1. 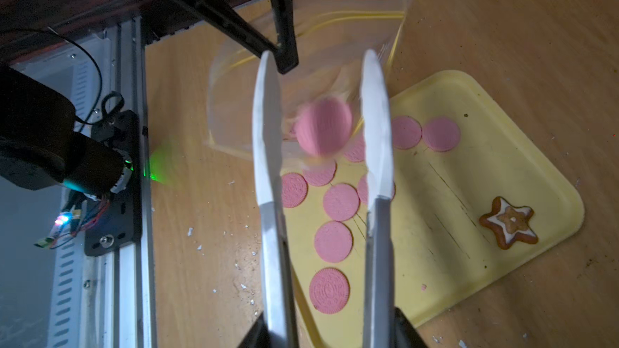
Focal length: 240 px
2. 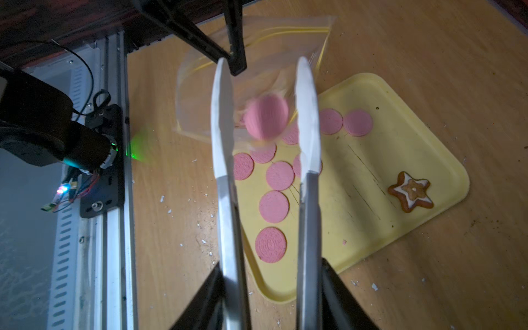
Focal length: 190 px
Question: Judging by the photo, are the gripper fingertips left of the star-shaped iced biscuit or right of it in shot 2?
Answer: left

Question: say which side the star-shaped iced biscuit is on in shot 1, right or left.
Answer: right

